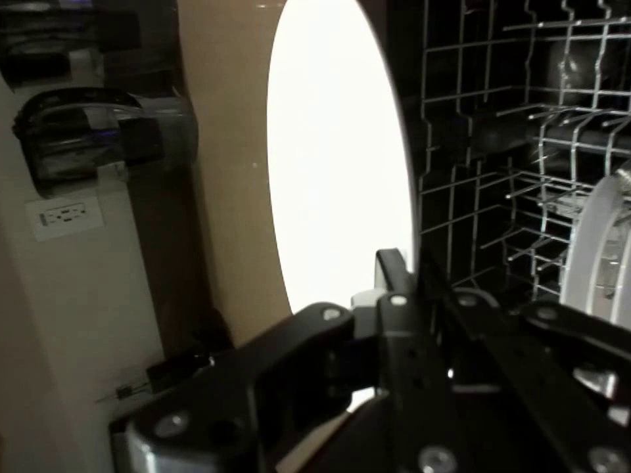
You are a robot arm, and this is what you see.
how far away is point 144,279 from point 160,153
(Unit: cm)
34.0 centimeters.
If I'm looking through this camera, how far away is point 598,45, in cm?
53.6 centimeters.
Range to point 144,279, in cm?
103.9 centimeters.
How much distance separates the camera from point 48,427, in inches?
40.8 inches.
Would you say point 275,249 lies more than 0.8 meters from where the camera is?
No.
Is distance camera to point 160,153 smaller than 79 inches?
Yes.
